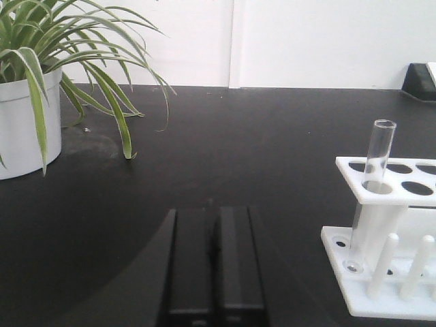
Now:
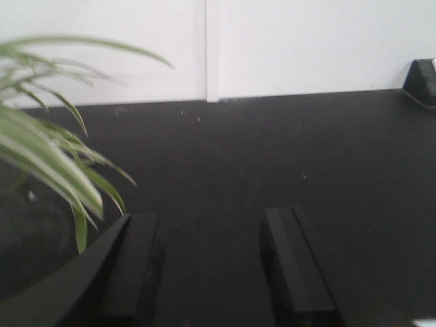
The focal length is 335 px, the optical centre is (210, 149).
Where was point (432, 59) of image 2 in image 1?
[426, 63]
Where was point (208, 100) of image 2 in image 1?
[230, 87]
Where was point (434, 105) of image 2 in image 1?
[428, 99]
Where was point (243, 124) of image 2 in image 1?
[260, 102]
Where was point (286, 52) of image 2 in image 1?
[299, 49]
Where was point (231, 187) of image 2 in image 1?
[248, 135]
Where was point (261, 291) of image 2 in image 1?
[270, 189]
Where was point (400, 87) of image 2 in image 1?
[400, 88]
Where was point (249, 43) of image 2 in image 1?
[268, 39]
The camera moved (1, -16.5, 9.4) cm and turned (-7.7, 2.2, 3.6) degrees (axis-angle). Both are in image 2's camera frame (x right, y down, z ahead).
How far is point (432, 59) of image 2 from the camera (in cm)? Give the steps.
In image 1: (426, 63)
Lens distortion: small
With the camera's turn undone = (426, 63) rotated by (7.7, -2.2, -3.6) degrees = (411, 2)
Disparity in y = 2 - 59 = -57 px
Pixels from centre = 2 - 149 = -147 px
Depth = (focal length * move down - pixels from centre * move ahead) / disparity = (335 * (-16.5) - (-147) * 9.4) / (-57) = (-5527.5 - (-1381.8)) / (-57) = -4145.7 / (-57) = 72.7 cm
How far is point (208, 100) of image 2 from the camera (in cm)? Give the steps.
In image 1: (230, 87)
Lens distortion: small
With the camera's turn undone = (230, 87) rotated by (7.7, -2.2, -3.6) degrees = (212, 38)
Disparity in y = 38 - 100 = -62 px
Pixels from centre = 38 - 149 = -111 px
Depth = (focal length * move down - pixels from centre * move ahead) / disparity = (335 * (-16.5) - (-111) * 9.4) / (-62) = (-5527.5 - (-1043.4)) / (-62) = -4484.1 / (-62) = 72.3 cm
